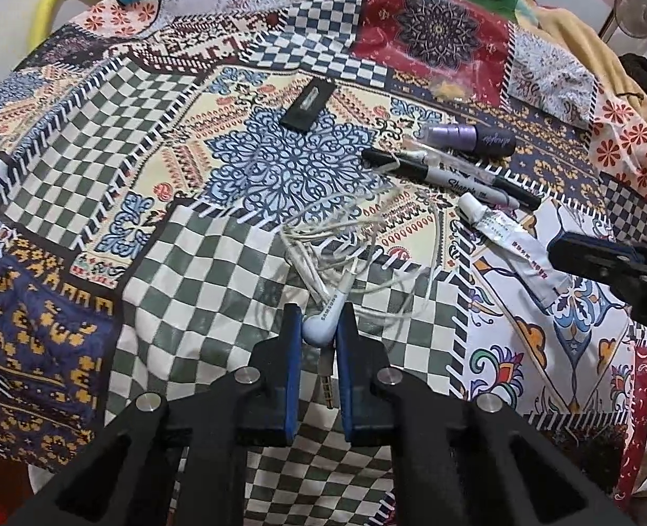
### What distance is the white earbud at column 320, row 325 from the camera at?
10.9 cm.

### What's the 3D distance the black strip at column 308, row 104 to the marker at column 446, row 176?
Best guess: 12.6 cm.

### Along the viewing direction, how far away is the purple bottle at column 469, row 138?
About 23.0 cm from the camera.

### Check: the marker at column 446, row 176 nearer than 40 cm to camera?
yep

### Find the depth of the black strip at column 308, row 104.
About 24.4 cm from the camera.

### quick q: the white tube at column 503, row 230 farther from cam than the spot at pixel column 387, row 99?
nope

